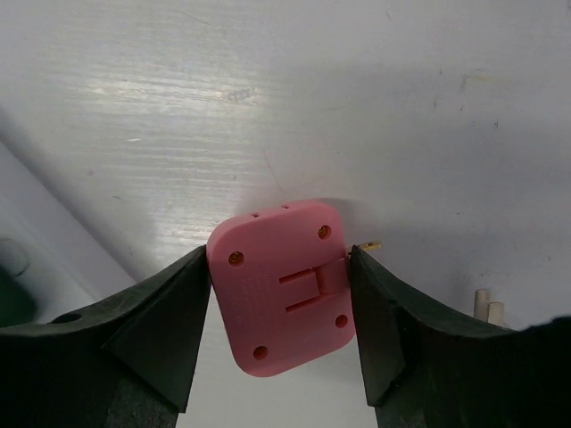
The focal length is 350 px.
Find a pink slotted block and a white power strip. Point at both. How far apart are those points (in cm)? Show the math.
Pink slotted block: at (278, 265), depth: about 13.7 cm
White power strip: at (58, 262), depth: about 15.3 cm
Difference across the image: about 9.8 cm
Depth difference = 15.3 - 13.7 = 1.6 cm
Total distance = sqrt(difference across the image^2 + depth difference^2) = sqrt(9.8^2 + 1.6^2) = 9.9 cm
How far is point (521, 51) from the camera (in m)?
0.14
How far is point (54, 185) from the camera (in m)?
0.17
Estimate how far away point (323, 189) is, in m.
0.17
